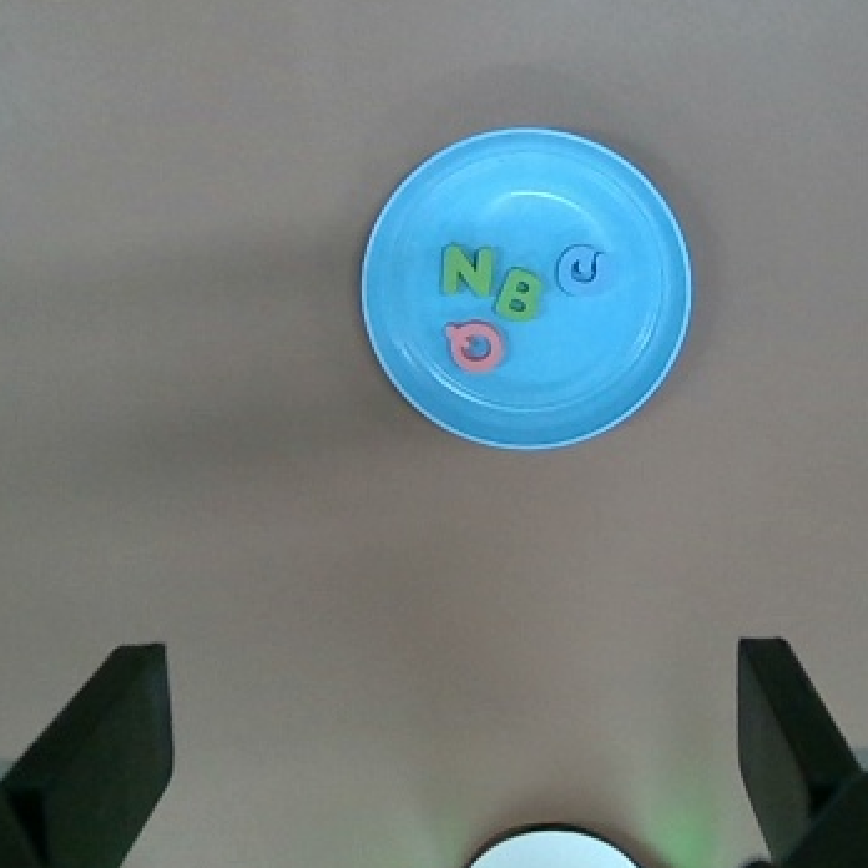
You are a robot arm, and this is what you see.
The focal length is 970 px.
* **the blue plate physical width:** 19.7cm
